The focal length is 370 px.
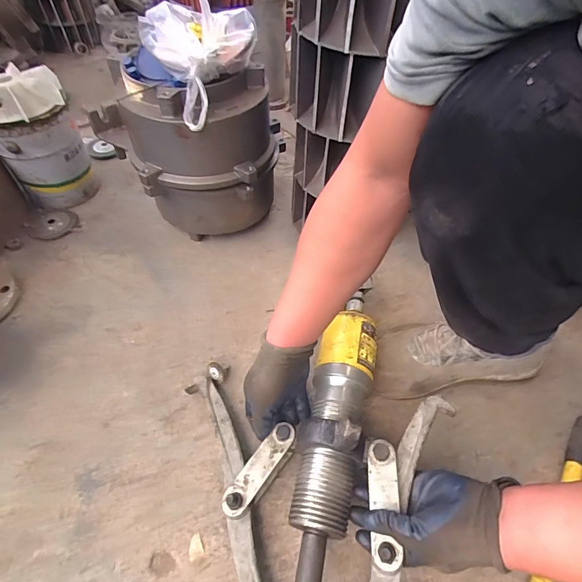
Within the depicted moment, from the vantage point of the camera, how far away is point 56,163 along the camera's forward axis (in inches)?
30.81

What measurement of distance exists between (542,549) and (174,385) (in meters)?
0.503

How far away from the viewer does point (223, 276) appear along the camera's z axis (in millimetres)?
753

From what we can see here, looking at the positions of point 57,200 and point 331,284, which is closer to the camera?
point 331,284

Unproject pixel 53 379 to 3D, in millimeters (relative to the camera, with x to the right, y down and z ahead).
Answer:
(-391, 146, 605)

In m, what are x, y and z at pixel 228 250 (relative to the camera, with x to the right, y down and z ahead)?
(-0.135, -0.087, 0.796)

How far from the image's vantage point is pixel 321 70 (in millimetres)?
556

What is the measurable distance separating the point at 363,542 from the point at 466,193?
427mm

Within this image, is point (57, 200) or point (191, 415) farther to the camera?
point (57, 200)

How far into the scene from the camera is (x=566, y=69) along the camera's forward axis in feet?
0.592

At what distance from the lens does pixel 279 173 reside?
3.206 ft

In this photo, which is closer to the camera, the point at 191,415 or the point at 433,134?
the point at 433,134

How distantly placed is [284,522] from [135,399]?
0.960 ft

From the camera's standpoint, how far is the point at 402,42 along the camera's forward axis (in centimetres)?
26.0

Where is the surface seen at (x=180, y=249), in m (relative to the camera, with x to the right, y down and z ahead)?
(-0.238, -0.090, 0.792)

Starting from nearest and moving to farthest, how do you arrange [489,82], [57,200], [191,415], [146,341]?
[489,82] < [191,415] < [146,341] < [57,200]

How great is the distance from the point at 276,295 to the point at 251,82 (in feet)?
1.269

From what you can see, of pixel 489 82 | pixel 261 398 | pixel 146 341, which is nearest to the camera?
pixel 489 82

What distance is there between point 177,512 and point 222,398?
0.535ft

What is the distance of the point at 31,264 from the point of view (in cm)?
75.2

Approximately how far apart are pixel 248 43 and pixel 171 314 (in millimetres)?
480

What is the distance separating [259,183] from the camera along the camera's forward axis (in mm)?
704

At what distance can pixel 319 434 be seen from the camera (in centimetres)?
46.7
